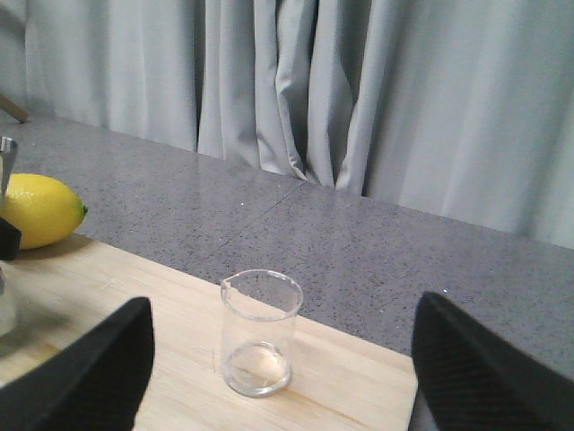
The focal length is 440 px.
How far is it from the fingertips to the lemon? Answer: 31.5cm.
